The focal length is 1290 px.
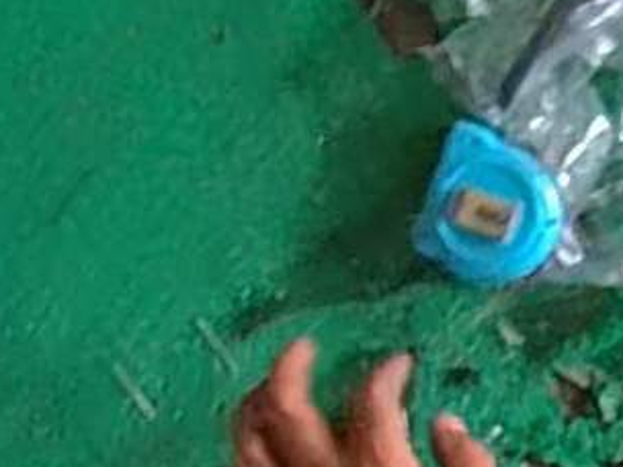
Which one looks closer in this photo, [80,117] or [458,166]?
[458,166]

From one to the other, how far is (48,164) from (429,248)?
0.218 metres

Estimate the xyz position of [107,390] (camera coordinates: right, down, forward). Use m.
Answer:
(-0.110, 0.085, 0.705)

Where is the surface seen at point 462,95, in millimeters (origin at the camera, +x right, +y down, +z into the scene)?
(75, -69, 645)

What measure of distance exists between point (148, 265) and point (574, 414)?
23.8 centimetres

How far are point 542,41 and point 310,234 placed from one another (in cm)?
15.5

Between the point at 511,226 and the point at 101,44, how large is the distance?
24.9cm

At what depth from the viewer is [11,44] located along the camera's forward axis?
71.8cm

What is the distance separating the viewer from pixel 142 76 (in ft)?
2.304

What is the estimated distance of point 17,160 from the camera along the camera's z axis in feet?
2.342

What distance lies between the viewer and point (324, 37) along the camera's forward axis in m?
0.675

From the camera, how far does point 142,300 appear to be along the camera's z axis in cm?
70.1

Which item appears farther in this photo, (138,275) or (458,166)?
(138,275)

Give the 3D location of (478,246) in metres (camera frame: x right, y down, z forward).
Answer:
(0.082, 0.006, 0.630)

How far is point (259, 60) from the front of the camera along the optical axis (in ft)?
2.252

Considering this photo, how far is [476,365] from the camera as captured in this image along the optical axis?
0.663 metres

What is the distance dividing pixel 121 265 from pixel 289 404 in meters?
0.173

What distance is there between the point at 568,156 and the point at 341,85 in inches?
4.87

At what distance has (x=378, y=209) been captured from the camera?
66.8 centimetres

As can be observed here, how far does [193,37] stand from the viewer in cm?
69.7
